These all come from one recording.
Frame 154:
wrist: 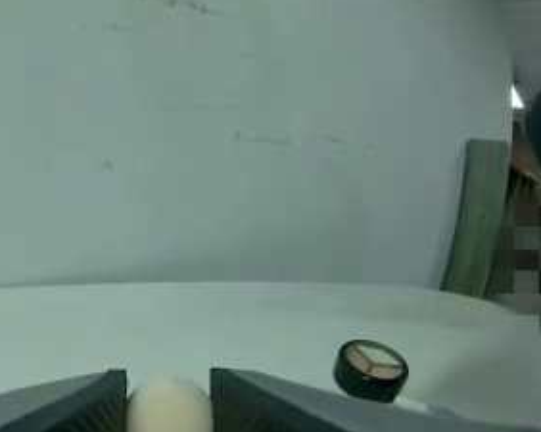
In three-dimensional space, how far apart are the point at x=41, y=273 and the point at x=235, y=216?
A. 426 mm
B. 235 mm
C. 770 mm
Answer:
B
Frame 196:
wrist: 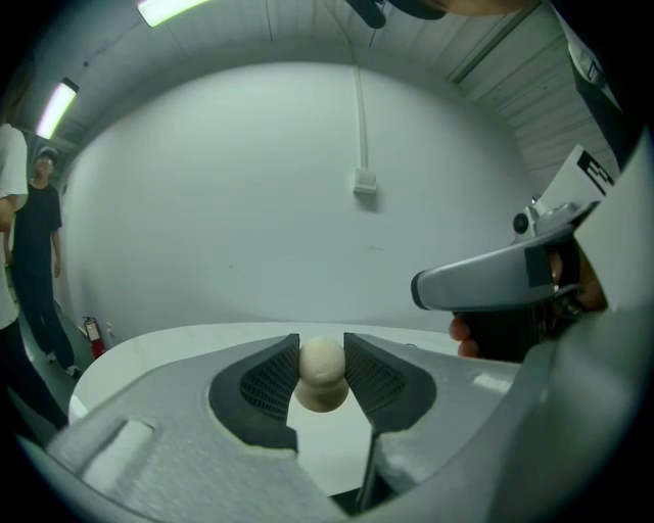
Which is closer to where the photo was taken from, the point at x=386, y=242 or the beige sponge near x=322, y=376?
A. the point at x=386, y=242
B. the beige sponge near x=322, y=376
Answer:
B
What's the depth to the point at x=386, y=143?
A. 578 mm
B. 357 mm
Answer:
A
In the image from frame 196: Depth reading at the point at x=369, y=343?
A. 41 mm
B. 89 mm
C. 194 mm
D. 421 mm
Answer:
B
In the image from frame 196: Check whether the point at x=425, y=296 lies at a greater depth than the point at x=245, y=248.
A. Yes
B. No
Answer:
B
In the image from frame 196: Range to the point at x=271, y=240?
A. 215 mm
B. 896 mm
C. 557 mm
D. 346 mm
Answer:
C
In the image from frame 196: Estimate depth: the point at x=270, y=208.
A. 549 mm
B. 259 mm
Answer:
A
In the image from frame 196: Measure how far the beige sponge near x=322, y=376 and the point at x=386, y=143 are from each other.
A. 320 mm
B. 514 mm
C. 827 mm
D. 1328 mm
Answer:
C
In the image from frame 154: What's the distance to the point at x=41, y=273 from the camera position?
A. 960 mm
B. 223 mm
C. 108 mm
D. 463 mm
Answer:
B
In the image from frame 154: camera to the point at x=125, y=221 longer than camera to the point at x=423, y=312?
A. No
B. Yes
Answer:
A
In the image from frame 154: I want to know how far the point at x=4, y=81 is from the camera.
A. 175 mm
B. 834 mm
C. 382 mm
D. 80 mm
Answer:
A
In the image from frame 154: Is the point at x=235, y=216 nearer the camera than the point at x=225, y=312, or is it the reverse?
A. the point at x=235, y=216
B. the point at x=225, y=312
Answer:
B
